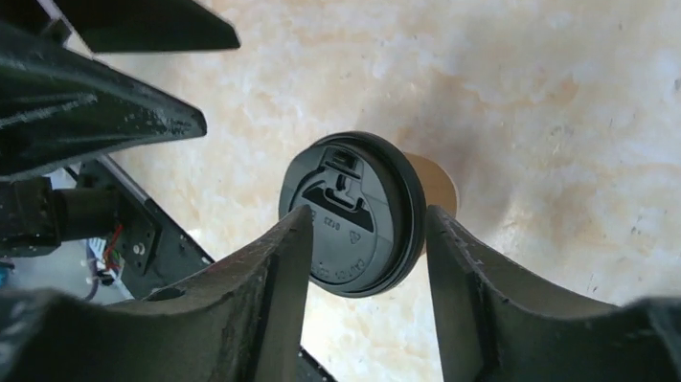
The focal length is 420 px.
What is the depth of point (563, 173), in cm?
25.1
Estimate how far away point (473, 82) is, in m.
0.28
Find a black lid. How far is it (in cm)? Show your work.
Position in the image: (351, 176)
Edge pixels: (320, 140), (393, 286)
Size in pixels = √((393 - 320)² + (286 - 140)²) = 163 px
Physical size ≈ 8.6 cm
Distance = focal length × physical size / size in pixels = 420 × 8.6 / 163 = 22.2 cm
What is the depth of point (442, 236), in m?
0.11
